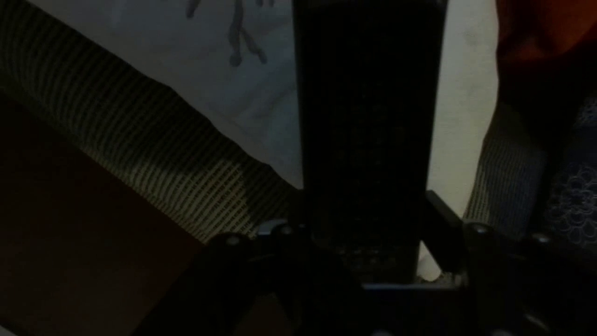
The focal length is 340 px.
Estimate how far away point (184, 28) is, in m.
0.16
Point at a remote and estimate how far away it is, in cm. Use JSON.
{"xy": [369, 117], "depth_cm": 12.3}
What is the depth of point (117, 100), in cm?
22.6
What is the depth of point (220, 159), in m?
0.24
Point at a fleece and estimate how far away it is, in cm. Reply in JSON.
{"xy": [545, 28], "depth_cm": 38.6}
